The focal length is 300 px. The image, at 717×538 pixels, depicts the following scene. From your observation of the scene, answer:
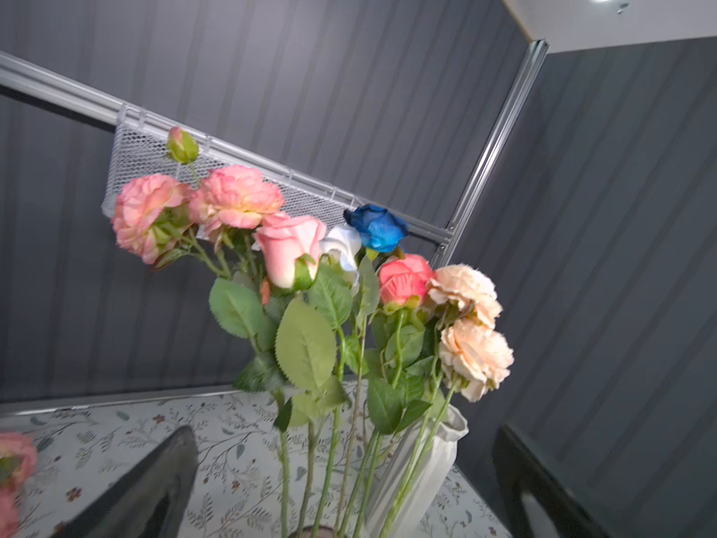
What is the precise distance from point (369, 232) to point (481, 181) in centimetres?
64.5

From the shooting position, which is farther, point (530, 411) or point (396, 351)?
point (530, 411)

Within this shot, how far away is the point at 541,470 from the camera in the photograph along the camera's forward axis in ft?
0.248

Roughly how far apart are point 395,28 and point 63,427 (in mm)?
847

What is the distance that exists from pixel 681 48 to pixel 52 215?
3.537ft

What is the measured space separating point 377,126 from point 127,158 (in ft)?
1.454

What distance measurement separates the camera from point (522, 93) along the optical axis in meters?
0.779

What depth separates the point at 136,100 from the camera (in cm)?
40.7

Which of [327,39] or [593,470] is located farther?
[593,470]

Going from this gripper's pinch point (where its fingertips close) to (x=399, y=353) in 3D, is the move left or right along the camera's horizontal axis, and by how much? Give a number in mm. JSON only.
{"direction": "right", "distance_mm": 47}

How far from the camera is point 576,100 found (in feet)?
2.285

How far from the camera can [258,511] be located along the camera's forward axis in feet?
1.533

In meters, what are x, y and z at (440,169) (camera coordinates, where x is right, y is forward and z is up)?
(0.206, 0.774, 0.236)

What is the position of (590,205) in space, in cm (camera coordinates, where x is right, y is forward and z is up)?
(48.3, 65.3, 12.4)

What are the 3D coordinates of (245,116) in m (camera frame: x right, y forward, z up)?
(-0.187, 0.488, 0.235)

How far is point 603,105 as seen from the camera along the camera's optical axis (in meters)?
0.655

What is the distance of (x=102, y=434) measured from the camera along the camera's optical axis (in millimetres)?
465

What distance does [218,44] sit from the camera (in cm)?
43.1

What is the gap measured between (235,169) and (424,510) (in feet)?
1.760

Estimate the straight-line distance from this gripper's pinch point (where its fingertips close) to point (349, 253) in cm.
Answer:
20.1

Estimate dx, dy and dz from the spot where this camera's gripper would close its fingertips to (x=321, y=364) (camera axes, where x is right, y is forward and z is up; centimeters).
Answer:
(-2.3, 13.6, -1.7)

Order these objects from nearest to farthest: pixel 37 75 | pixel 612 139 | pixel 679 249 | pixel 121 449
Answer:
pixel 37 75 < pixel 121 449 < pixel 679 249 < pixel 612 139

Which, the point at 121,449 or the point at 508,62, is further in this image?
the point at 508,62

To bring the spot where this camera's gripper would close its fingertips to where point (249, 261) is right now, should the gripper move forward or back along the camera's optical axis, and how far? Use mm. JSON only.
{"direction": "forward", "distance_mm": 156}

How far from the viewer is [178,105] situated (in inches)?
17.12

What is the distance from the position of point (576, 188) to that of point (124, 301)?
3.012 feet

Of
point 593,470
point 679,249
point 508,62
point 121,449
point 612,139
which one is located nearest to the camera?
point 121,449
